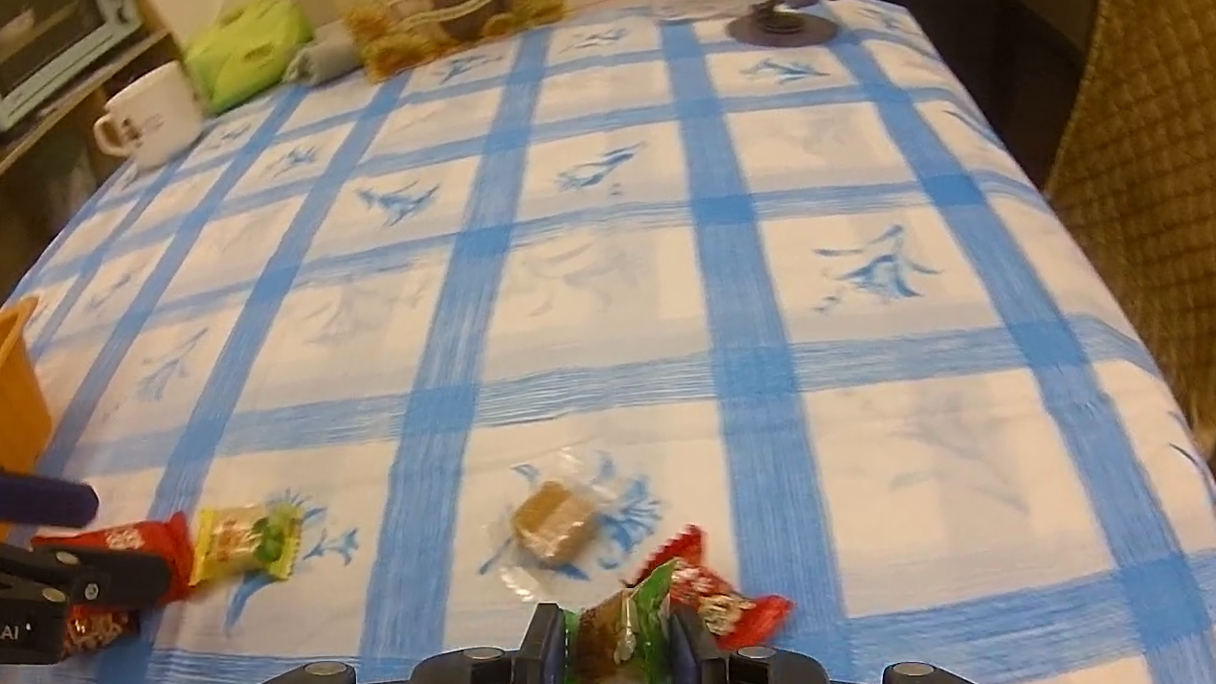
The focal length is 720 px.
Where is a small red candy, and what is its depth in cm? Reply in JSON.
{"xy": [737, 619], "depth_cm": 18.1}
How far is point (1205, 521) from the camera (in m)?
0.178
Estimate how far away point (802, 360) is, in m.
0.251
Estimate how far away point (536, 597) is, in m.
0.208
